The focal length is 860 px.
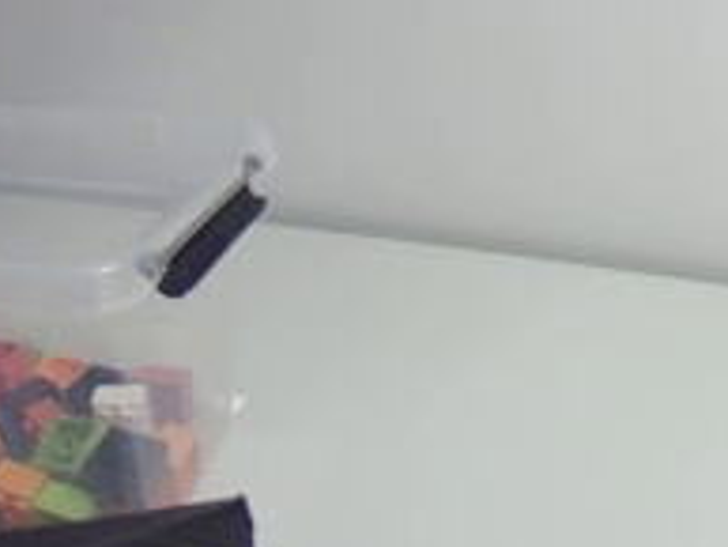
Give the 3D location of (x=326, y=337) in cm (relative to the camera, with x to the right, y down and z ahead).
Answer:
(-2.7, 4.5, 60.2)

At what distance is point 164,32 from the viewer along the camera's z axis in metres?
0.736

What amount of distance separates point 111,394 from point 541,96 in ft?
1.508

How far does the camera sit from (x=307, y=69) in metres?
0.718

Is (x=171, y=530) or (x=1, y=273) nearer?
(x=171, y=530)

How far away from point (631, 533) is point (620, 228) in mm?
345

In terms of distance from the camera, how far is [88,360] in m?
0.331

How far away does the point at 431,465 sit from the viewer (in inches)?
18.79

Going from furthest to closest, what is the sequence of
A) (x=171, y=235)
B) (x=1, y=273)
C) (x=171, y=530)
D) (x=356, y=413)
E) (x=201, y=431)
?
(x=356, y=413) > (x=201, y=431) > (x=171, y=235) > (x=1, y=273) > (x=171, y=530)

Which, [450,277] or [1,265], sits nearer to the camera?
[1,265]

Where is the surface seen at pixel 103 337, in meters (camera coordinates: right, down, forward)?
(-0.102, 0.024, 0.324)

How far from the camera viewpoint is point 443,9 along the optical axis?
66.7cm

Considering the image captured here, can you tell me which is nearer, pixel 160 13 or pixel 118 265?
pixel 118 265

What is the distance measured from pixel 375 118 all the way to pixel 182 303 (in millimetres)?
375

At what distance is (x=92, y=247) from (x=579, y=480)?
313 mm

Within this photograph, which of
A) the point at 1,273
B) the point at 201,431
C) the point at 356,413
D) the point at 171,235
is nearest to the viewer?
the point at 1,273

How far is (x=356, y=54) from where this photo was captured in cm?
70.2

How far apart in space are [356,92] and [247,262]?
168mm

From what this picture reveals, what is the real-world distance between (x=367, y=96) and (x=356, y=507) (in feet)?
1.253

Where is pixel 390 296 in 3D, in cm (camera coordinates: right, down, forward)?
(2.0, 1.7, 66.0)

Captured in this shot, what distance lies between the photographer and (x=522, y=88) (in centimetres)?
67.9

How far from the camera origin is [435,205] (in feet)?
2.439

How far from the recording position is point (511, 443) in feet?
1.629
